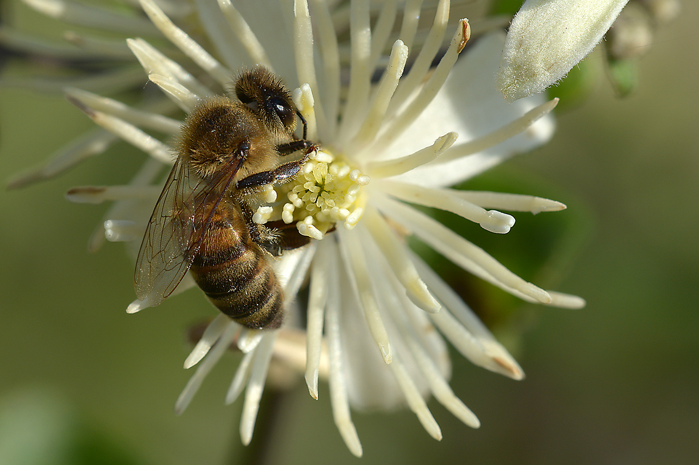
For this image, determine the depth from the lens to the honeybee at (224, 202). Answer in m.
It's about 0.047 m away.
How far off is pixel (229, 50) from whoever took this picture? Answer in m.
0.051 m or so.
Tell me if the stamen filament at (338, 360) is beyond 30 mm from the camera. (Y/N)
Y
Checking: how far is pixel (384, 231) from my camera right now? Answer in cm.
I'd estimate 5.0 cm.
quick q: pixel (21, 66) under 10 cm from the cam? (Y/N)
Y
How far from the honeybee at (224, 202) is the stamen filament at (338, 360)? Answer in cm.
I get 1.0 cm.
